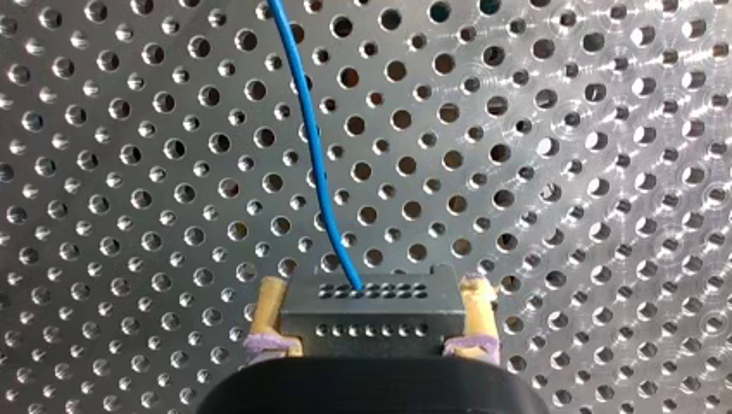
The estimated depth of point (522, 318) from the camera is 0.23 metres.
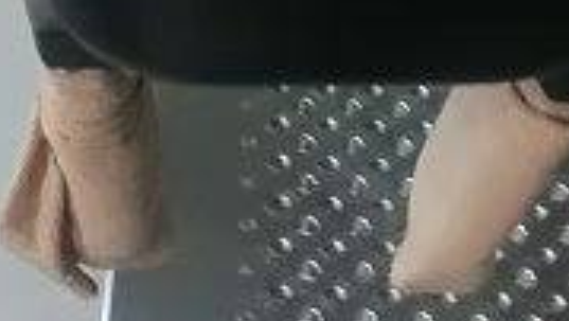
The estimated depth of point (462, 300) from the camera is 0.36 metres.
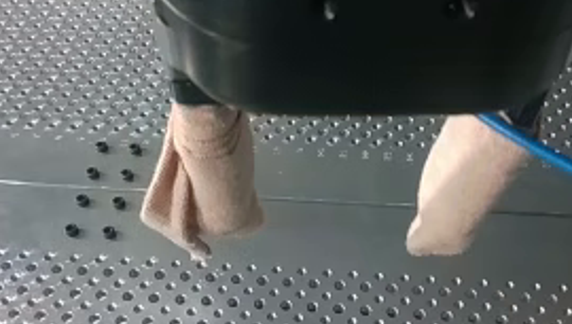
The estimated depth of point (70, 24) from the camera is 0.71 metres.
